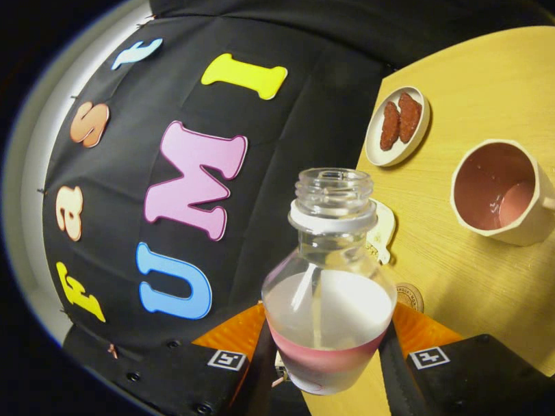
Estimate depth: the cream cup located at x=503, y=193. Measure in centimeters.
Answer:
14.9 centimeters.
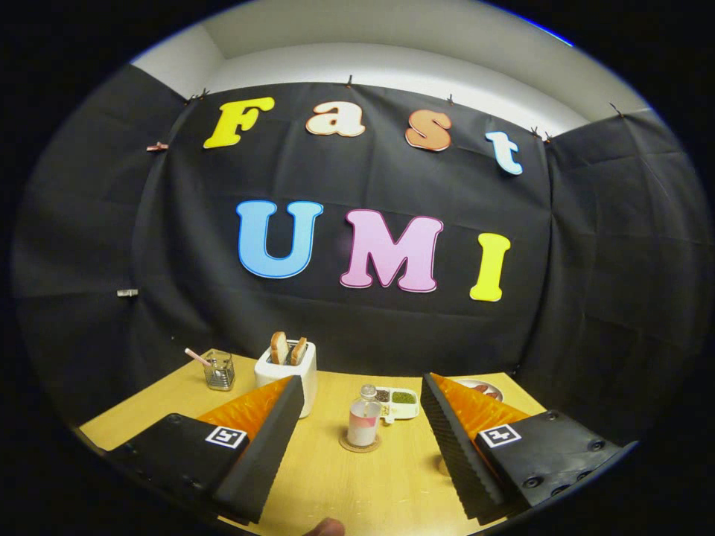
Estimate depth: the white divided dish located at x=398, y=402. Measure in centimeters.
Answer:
56.9 centimeters.
